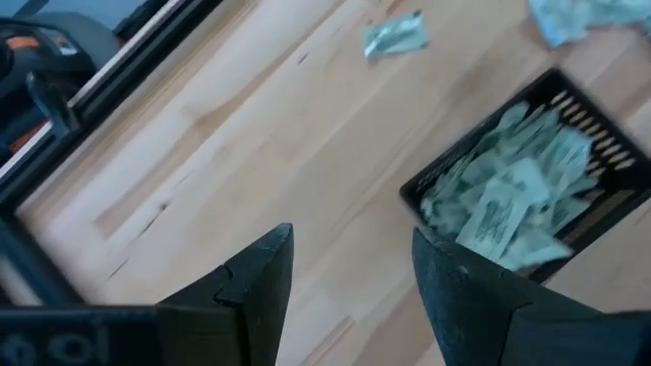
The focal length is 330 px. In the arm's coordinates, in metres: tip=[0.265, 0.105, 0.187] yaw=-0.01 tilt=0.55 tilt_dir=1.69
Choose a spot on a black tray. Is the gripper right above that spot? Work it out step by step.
Black tray: at (620, 164)
Going straight down, the gripper lands at: (357, 249)
Gap right in the picture ≈ 0.199 m
Gap up in the picture ≈ 0.060 m
Picture right, in the arm's axes = (cos(yaw), sin(yaw)) = (cos(-0.01), sin(-0.01)) = (1.000, -0.010)
Picture up, in the arm's axes = (-sin(yaw), cos(yaw)) = (0.010, 1.000)
Move = gap right * picture right + gap up * picture up = 0.199 * (1.000, -0.010) + 0.060 * (0.010, 1.000) = (0.200, 0.058) m
Target = tip + move = (0.265, 0.105) + (0.200, 0.058) = (0.465, 0.163) m
Distance to move = sqrt(0.200^2 + 0.058^2) = 0.208 m
Lined up (within 0.02 m)? 0.208 >= 0.02, so no
